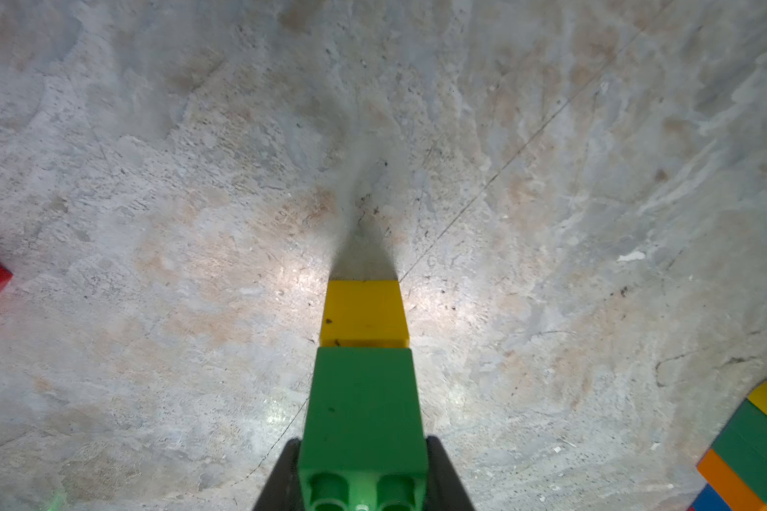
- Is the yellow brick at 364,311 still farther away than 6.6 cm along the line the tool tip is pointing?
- no
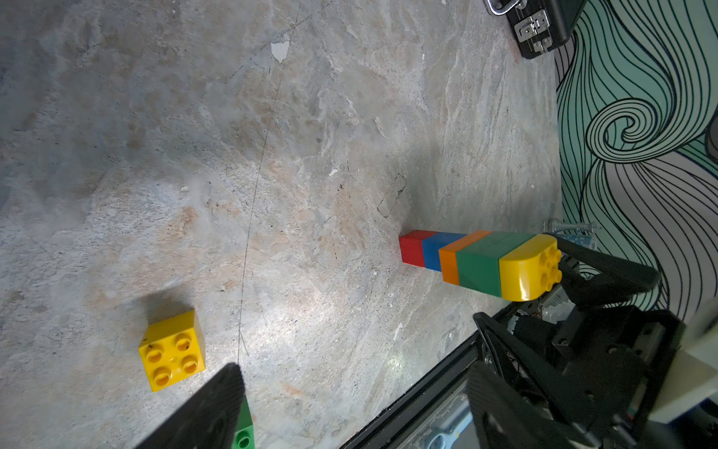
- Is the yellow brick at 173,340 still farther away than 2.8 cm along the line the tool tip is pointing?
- yes
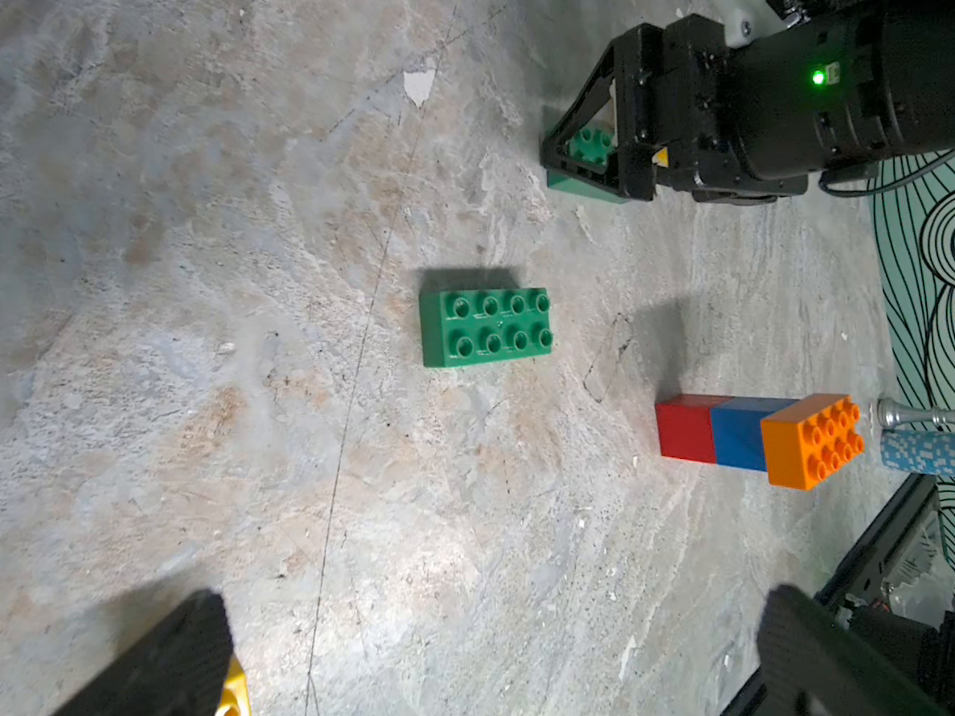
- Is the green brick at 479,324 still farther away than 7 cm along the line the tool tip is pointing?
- yes
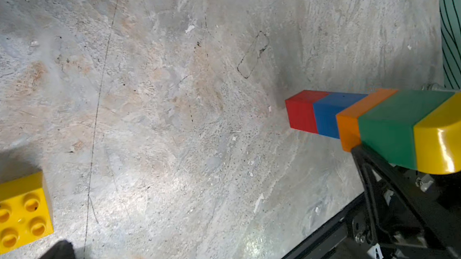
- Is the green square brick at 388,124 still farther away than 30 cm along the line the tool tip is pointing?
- no
